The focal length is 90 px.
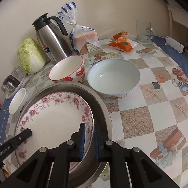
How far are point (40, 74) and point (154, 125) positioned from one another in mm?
522

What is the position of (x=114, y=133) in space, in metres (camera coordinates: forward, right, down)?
(0.162, 0.043, 0.078)

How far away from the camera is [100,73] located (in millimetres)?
220

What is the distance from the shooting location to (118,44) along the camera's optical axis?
0.313 metres

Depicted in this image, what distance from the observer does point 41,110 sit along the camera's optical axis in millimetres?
186

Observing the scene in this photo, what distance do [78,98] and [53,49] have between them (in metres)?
0.337

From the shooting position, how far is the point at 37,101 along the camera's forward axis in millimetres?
193

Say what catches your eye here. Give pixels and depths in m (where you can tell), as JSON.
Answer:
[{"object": "cabbage", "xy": [31, 55], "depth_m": 0.342}, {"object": "white square bowl", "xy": [18, 101], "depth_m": 0.271}, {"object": "glass mug", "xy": [143, 32]}, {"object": "strawberry bowl", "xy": [67, 69], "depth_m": 0.288}, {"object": "floral-rimmed white plate", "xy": [56, 115], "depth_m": 0.177}, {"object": "large steel basin", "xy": [101, 110], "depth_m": 0.138}]

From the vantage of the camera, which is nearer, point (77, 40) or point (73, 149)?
point (73, 149)

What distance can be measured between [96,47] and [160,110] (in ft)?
1.186

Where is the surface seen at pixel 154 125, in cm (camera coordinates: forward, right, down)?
(14.6, 12.8, 6.3)

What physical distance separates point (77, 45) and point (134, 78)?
0.927 feet

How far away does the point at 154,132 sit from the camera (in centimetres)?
13.8

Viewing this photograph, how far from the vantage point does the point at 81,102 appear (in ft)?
0.520

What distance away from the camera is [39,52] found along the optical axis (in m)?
0.382

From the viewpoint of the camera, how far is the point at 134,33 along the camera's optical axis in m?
0.423

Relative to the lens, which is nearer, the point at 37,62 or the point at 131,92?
the point at 131,92

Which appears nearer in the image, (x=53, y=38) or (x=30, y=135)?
(x=30, y=135)
